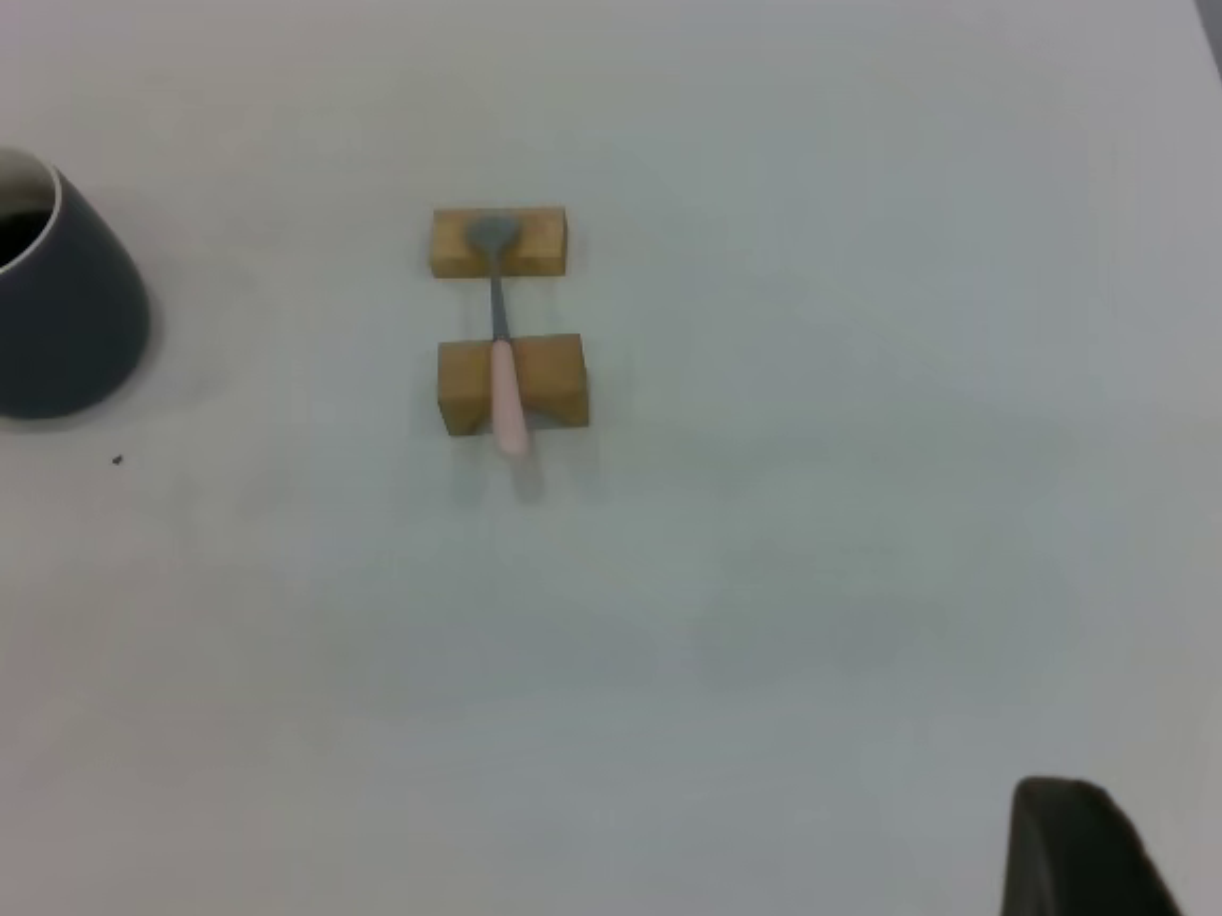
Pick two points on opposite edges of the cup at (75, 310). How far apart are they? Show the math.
Real span ≈ 9.8 cm
Edge pixels: (75, 188), (75, 413)
Apparent span = 413 − 188 = 225 px
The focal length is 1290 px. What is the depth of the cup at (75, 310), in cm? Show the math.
Distance from the camera = focal length × real span ÷ apparent span = 1290 × 9.8 ÷ 225 = 56.2 cm
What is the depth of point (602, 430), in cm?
56.5
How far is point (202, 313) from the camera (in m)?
0.599
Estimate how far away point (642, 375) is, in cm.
58.1
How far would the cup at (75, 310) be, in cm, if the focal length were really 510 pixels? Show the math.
Distance from the camera = focal length × real span ÷ apparent span = 510 × 9.8 ÷ 225 = 22.2 cm
